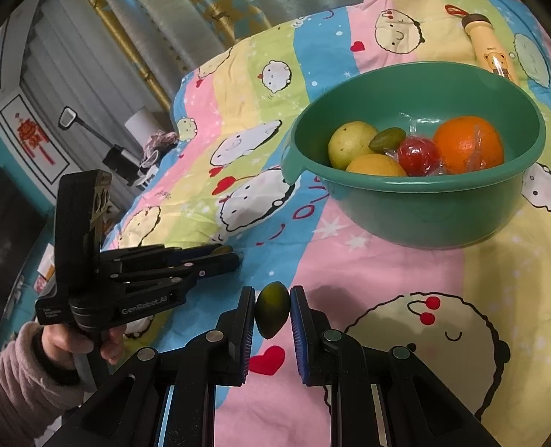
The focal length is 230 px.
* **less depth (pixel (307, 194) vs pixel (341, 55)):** Pixel (307, 194).
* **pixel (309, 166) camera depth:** 12.5cm.
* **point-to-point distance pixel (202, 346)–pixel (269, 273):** 11.9cm.
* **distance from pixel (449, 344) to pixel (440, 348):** 0.6cm.
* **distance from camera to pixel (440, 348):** 8.4cm.
